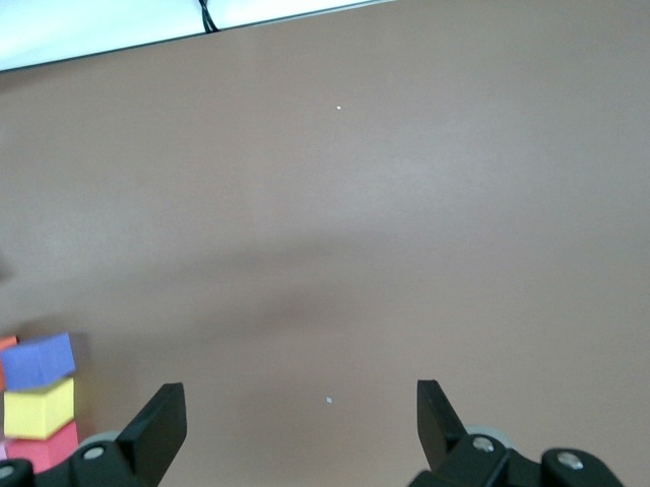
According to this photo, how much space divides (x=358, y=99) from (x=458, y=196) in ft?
0.64

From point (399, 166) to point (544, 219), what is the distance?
0.22 m

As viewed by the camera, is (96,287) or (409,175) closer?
(409,175)

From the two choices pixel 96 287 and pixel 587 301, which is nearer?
pixel 587 301

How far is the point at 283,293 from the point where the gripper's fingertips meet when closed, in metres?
0.42

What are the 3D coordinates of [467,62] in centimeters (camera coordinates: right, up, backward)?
(19.3, 25.2, -53.8)

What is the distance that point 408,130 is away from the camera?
0.55 m

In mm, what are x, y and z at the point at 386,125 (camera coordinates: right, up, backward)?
(83, 169, -552)

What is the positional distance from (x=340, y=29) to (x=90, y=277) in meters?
0.52

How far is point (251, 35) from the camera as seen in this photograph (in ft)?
1.81

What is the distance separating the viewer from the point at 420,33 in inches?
21.20

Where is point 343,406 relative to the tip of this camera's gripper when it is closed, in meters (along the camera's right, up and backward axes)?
(0.035, -0.183, -0.427)

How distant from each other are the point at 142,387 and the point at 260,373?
0.19m

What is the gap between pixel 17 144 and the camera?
0.58 m

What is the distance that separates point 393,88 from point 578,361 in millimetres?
473

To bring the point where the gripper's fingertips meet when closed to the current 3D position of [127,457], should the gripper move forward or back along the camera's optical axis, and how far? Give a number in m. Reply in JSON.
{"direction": "back", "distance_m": 0.054}

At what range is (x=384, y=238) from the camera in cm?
56.5

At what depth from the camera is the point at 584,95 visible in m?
0.53

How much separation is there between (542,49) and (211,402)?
69.8 centimetres

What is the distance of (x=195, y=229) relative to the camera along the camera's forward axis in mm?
581

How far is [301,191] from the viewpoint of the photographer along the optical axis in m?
0.57

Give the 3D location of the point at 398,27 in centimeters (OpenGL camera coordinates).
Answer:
(9.8, 30.1, -54.0)

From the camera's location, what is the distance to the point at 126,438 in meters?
0.11

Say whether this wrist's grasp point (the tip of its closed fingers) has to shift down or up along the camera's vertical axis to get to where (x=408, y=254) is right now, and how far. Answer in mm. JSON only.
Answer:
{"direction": "up", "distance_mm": 47}
